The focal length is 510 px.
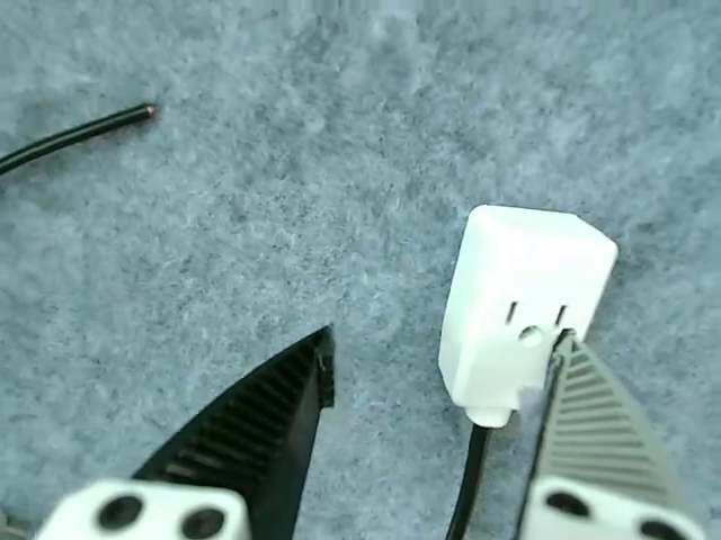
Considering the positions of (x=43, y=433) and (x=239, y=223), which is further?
(x=43, y=433)

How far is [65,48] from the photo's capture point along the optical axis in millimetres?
118

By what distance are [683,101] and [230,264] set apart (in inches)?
4.63

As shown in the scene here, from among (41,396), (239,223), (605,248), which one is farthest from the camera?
(41,396)

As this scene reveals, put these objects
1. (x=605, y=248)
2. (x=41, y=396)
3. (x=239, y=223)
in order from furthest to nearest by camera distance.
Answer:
(x=41, y=396), (x=239, y=223), (x=605, y=248)

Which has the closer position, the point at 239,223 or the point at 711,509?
the point at 239,223

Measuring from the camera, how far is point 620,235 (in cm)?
13.1

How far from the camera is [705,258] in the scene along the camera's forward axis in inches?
5.22

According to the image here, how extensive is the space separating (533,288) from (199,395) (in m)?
0.104

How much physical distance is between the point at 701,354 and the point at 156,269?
15.5cm

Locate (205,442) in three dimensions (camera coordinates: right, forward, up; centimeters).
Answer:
(-2.7, 9.0, -3.0)

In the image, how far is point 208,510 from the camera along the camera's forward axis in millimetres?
74

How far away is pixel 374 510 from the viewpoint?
0.574 ft

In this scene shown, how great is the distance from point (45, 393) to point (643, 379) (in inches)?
7.13

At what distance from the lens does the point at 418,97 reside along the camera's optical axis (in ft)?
0.389

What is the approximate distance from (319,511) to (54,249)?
119mm

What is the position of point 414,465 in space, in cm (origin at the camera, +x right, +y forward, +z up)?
(1.8, 16.6, -6.3)

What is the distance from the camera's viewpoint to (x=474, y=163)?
12.4cm

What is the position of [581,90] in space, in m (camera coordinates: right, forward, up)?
(0.051, 0.117, 0.041)

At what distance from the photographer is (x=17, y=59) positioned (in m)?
0.119

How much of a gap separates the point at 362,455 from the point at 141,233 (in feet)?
0.314

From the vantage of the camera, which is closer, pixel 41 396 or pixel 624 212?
pixel 624 212

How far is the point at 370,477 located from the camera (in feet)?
0.555
